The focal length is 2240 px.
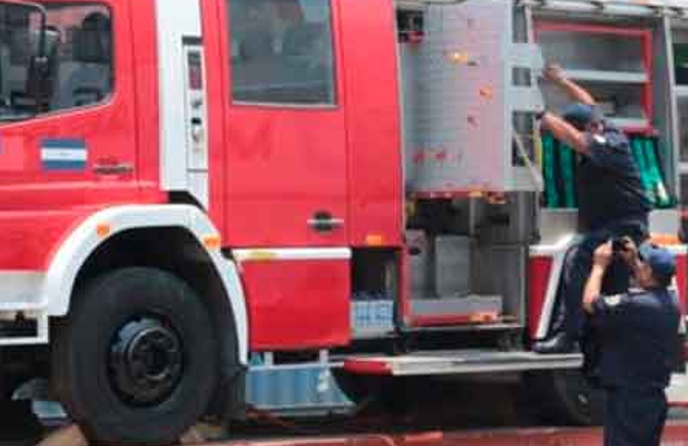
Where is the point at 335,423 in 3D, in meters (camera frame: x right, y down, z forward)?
(-0.05, 1.26, 14.14)

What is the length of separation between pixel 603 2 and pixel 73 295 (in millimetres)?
4026

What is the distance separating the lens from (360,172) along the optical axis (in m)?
12.5

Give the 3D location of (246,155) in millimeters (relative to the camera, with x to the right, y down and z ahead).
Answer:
(-526, -364, 12052)

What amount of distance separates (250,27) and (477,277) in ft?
7.36

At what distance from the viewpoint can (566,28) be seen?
44.5 ft

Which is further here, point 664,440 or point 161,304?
point 664,440

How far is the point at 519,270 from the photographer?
13219 mm

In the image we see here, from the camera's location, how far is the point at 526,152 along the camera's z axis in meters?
12.9

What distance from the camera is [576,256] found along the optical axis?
13.1 metres

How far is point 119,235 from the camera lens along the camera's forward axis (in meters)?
11.7

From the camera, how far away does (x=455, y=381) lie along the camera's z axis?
14.5 metres

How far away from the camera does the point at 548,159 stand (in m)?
13.4

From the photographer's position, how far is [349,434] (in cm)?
1330

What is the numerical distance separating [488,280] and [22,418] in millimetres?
2848

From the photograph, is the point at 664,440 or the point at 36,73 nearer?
the point at 36,73

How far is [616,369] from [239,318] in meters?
2.13

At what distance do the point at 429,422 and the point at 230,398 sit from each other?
2.39 meters

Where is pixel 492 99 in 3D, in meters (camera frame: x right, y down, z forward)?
(0.85, -0.70, 12.75)

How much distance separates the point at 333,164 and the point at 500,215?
53.0 inches
